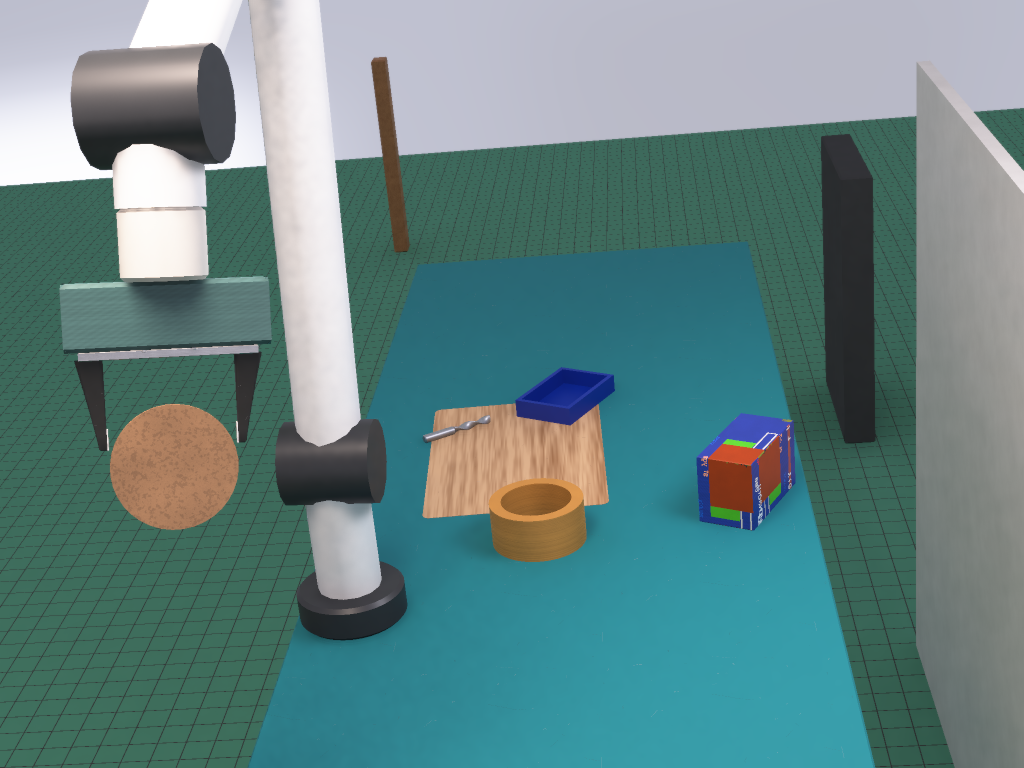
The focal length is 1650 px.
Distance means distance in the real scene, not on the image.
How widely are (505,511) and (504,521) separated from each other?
0.60 inches

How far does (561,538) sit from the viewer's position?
1.732 metres

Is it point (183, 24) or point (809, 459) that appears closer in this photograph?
point (183, 24)

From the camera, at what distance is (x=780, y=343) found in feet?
14.142

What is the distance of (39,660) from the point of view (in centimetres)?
316.6

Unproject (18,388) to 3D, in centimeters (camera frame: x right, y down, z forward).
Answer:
(-134.8, 1.2, 452.0)

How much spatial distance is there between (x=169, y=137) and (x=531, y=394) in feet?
3.381

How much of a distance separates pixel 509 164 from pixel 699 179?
796 millimetres

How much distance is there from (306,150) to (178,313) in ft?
1.257

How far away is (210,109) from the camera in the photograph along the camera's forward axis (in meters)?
1.134

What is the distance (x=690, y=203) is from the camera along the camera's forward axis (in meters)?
5.538

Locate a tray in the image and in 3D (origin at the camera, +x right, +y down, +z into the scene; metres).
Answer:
(565,396), at (0.069, 0.016, 2.129)

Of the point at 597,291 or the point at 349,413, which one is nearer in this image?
the point at 349,413

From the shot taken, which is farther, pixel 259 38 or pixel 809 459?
pixel 809 459

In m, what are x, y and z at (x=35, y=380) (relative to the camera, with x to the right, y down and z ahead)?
(-1.314, -0.010, 4.565)

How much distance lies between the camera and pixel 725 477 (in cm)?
174.7

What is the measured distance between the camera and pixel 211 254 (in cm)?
550.5

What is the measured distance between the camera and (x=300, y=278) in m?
1.530
